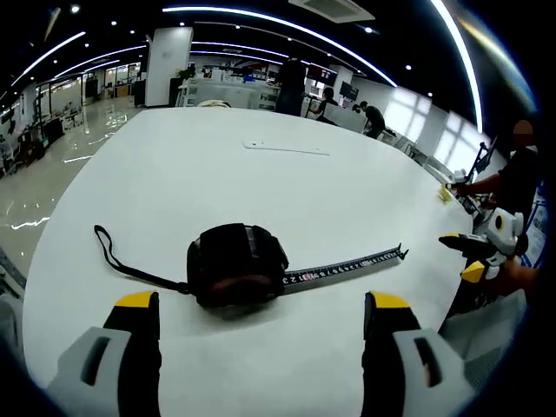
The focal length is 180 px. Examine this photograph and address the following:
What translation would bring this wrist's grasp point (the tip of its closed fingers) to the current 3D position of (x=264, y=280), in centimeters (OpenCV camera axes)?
(-0.8, -0.4, 2.3)

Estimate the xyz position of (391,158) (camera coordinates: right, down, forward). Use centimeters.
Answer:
(77.3, -33.6, 95.1)

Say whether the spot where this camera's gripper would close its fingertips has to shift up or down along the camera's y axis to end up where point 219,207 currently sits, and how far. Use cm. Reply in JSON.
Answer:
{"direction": "up", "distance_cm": 6.5}

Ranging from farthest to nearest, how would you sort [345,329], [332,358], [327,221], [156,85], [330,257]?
1. [156,85]
2. [327,221]
3. [330,257]
4. [345,329]
5. [332,358]

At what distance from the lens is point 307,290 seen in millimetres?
197

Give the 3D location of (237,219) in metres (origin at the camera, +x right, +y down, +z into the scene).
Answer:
(-0.047, 0.012, 0.262)

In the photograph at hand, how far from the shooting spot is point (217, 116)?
68.8 centimetres

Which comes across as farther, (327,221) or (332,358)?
(327,221)

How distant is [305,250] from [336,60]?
7522 mm

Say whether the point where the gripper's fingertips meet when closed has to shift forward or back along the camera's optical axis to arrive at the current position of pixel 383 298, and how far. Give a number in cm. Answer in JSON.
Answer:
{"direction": "back", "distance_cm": 3.8}

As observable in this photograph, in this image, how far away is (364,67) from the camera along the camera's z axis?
13.703ft

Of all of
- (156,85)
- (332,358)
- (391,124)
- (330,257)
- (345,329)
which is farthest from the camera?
(391,124)

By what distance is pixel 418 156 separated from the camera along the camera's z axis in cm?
385.2

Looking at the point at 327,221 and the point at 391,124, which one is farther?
the point at 391,124

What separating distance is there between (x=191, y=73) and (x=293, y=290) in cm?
358.4

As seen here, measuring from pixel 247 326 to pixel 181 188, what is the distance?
0.782 feet

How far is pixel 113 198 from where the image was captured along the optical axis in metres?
0.23

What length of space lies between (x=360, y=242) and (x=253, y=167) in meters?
0.27

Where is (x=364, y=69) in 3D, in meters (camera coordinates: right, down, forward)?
(3.295, -4.976, 4.313)

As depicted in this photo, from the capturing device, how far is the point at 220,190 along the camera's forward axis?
30.3 centimetres

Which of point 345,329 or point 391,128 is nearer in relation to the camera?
point 345,329

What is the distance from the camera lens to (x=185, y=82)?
233.6 centimetres

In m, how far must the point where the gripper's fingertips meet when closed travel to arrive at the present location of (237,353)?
0.08

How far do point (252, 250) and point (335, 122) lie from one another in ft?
7.01

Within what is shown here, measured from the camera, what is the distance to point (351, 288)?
0.21m

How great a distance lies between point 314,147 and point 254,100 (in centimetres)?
73.3

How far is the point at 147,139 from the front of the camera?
414 mm
